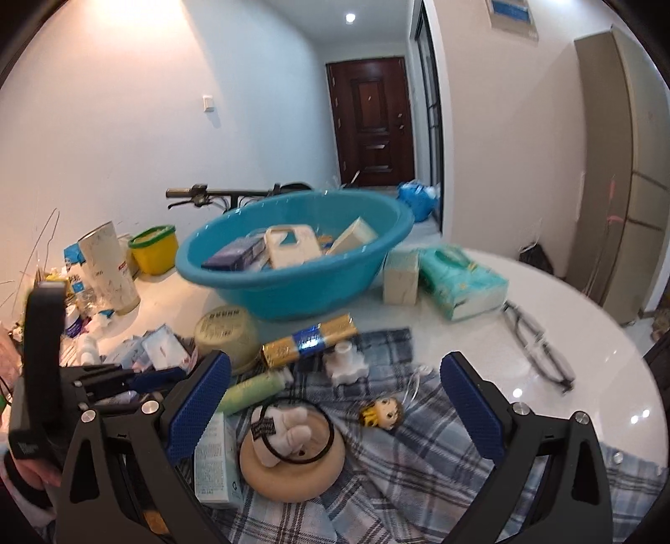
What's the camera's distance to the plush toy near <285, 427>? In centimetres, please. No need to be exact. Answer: Around 16 centimetres.
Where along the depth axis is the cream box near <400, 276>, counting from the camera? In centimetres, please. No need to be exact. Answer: The camera is 30 centimetres from the cream box near <400, 276>.
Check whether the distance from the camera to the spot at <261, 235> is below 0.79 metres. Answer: yes
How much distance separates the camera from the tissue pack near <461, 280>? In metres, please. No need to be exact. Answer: That's 0.27 metres.
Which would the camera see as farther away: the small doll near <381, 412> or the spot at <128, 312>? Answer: It would be the spot at <128, 312>.
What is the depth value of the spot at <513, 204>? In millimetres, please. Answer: The camera is 1201 millimetres from the spot at <513, 204>.
